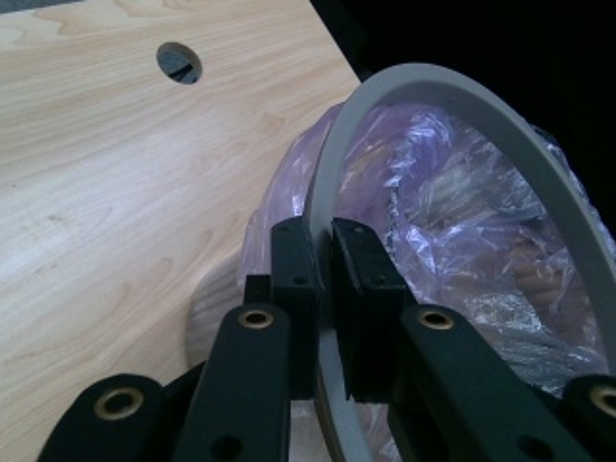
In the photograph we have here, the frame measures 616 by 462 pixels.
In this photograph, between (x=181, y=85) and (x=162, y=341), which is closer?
(x=162, y=341)

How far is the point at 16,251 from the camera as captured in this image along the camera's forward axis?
0.294 m

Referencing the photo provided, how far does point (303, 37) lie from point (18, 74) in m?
0.344

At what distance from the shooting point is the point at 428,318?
76 millimetres

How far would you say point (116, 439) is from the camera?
5.0 cm

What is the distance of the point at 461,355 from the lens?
0.213ft

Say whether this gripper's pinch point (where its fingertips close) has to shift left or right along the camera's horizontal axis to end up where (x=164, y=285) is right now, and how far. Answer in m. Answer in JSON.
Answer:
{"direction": "left", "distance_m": 0.126}

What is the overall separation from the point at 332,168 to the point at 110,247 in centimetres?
26.9

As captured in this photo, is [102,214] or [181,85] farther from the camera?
[181,85]

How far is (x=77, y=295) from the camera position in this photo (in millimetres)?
310

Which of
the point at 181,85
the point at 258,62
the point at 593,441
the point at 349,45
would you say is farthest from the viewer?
the point at 349,45

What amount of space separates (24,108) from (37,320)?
172 millimetres

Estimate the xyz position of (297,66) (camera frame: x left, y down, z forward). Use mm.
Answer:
(14, -208, 527)

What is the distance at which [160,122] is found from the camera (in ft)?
1.292

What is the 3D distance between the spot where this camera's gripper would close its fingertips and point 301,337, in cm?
3.6

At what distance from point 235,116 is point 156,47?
104mm

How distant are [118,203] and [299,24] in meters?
0.358

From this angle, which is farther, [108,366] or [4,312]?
[108,366]

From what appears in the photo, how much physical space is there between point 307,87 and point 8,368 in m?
0.427

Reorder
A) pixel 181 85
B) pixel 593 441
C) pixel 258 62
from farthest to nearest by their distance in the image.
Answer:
pixel 258 62
pixel 181 85
pixel 593 441

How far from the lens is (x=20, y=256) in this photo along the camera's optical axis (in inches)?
11.60

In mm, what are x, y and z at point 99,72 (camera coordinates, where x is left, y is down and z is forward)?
(192, -146, 371)

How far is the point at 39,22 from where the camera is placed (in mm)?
352

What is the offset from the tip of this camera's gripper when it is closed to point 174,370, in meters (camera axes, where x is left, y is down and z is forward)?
(0.113, 0.107, 0.223)

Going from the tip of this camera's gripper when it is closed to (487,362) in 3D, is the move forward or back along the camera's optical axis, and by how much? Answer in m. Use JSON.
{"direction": "back", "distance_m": 0.051}

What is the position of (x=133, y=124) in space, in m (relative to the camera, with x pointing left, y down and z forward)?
(0.162, -0.099, 0.377)

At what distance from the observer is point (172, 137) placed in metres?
0.397
